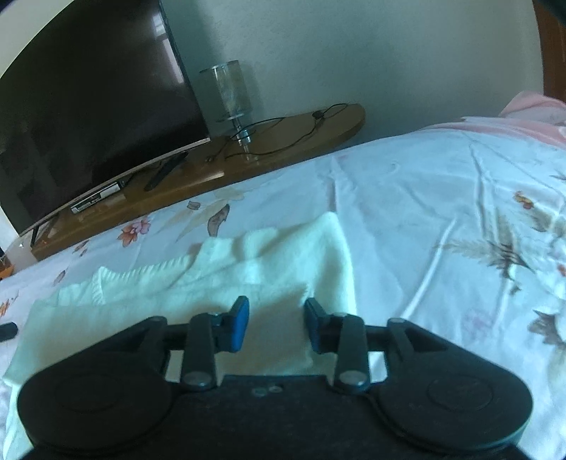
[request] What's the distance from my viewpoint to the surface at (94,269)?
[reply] Close to 30.1 centimetres.
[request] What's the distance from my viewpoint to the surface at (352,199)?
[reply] Close to 25.8 centimetres.
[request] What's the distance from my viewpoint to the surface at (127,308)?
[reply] Close to 21.5 centimetres.
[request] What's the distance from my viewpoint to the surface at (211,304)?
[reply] Close to 19.3 centimetres.
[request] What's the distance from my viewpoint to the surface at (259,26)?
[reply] Close to 70.0 centimetres.
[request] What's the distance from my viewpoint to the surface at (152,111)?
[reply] Close to 64.7 centimetres.
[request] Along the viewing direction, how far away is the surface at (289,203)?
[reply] 28.2 centimetres from the camera.
